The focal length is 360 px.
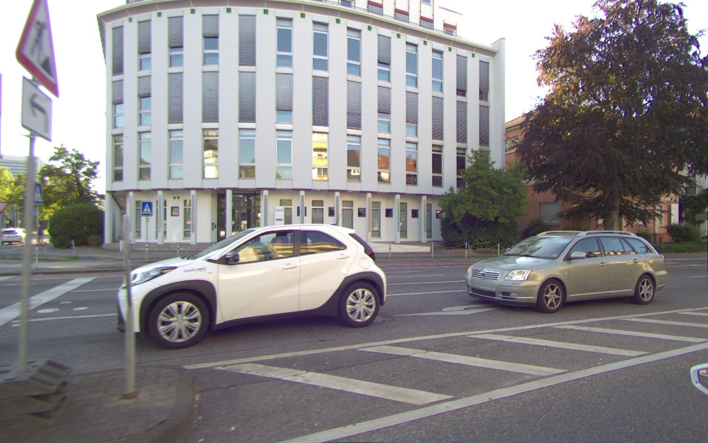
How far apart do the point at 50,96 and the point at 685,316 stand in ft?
29.8

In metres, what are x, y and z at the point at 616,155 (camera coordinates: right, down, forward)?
(15.59, -3.95, 21.76)

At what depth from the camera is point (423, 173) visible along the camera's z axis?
28.0 m

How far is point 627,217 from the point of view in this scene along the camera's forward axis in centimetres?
2721

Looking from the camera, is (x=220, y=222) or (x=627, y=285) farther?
(x=220, y=222)

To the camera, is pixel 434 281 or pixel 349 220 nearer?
pixel 434 281

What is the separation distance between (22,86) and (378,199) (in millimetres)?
25797

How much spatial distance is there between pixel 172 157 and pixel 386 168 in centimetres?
1706

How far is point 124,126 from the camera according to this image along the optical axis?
2498 centimetres

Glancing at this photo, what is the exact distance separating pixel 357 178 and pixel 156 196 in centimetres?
1361

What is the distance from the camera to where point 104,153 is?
84.1 ft

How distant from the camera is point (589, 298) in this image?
794 cm

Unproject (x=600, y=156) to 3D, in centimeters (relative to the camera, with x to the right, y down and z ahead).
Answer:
(1517, -404, 2261)

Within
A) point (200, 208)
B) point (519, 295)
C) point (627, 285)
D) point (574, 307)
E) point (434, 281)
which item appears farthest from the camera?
point (200, 208)

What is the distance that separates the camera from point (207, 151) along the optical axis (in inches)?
1024

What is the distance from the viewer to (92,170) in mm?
42468

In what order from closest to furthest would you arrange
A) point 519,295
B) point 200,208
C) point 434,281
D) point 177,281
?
point 177,281 → point 519,295 → point 434,281 → point 200,208

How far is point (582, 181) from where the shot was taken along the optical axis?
27532mm

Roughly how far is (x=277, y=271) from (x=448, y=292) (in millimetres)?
4948

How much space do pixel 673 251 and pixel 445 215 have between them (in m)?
15.8

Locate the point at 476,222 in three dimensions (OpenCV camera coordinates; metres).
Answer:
(8.53, -0.11, 25.78)

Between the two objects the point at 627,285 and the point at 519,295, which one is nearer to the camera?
the point at 519,295

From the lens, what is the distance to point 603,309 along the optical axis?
6776 mm
